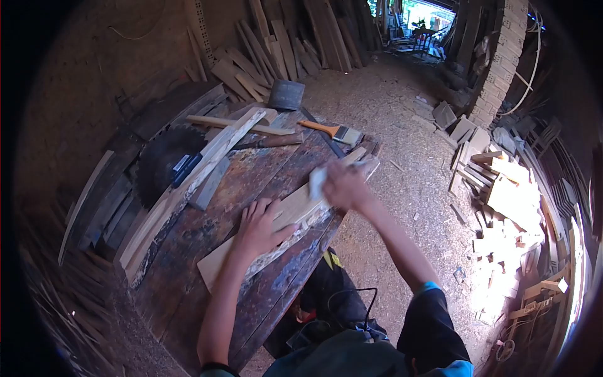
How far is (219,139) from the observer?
17.56 inches

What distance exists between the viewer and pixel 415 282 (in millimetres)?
275

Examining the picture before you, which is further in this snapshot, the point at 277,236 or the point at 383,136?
the point at 383,136

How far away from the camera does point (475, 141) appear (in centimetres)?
131.1

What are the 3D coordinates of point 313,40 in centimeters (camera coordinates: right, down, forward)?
(5.3, -211.5, 208.1)

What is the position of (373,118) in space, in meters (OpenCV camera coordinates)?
(0.624, -0.734, 1.736)

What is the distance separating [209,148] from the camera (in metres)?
0.431

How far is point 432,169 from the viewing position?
1.397m

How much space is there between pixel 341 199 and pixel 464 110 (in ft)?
6.500

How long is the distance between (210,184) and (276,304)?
0.314m

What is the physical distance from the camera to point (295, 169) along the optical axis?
48.8 centimetres

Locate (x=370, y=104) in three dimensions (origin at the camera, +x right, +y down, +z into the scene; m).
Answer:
(0.658, -0.960, 1.871)

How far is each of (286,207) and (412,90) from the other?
105.43 inches

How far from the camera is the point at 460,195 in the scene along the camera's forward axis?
1.233m

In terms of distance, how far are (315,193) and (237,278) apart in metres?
0.230

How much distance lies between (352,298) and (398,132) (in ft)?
5.267

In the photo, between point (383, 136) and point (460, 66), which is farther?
point (460, 66)

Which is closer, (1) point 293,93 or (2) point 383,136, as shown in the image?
(1) point 293,93

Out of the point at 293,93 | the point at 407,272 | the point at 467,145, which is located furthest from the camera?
the point at 467,145

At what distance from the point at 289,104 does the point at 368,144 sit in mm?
294

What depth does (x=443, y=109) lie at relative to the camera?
1633mm

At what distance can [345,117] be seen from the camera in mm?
1745

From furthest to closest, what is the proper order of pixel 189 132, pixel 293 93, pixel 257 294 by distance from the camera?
pixel 293 93
pixel 189 132
pixel 257 294
